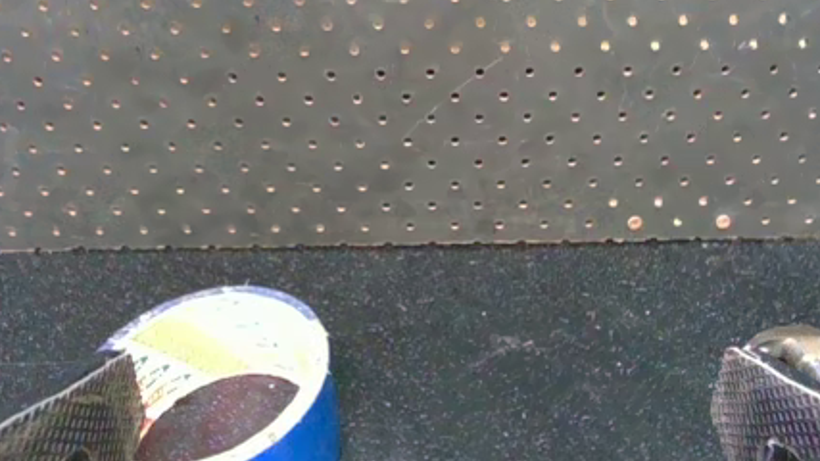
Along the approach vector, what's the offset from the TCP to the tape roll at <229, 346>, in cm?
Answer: 12.7 cm
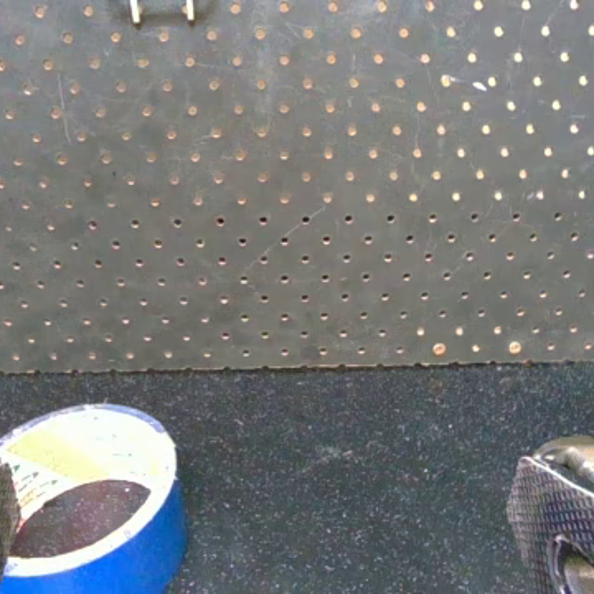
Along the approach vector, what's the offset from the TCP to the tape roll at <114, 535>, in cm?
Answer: 6.6 cm
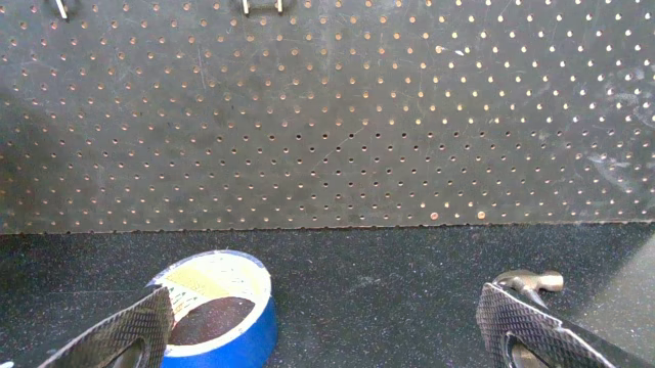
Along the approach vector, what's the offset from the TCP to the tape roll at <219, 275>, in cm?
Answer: 12.5 cm
